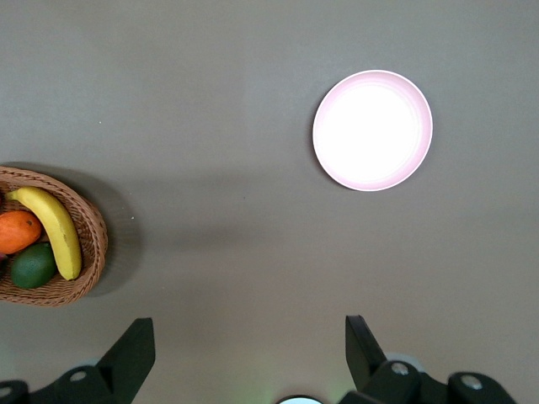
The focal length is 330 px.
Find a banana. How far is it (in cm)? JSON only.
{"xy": [56, 222], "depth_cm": 55.7}
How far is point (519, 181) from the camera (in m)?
0.573
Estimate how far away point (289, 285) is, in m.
0.629
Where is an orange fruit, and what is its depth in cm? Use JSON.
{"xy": [19, 225], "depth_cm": 54.9}
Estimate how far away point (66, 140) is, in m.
0.579
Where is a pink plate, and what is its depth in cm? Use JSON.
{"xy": [373, 119], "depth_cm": 54.9}
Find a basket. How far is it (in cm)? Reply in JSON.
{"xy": [59, 292], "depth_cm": 58.8}
